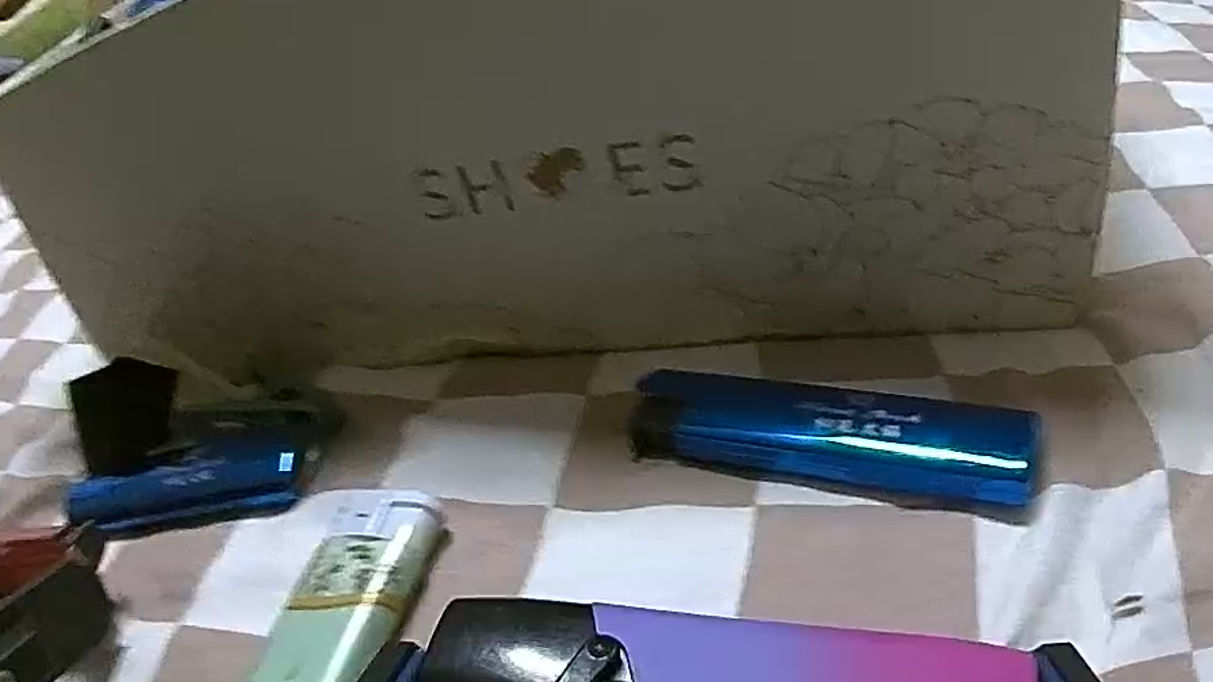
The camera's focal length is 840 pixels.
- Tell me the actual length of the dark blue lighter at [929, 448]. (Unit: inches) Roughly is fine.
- I'd say 3 in.
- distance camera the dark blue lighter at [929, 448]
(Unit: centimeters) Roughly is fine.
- Approximately 15 cm.
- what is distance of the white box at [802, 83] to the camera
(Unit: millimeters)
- Around 151 mm.
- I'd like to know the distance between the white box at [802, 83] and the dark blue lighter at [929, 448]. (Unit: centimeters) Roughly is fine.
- ~7 cm
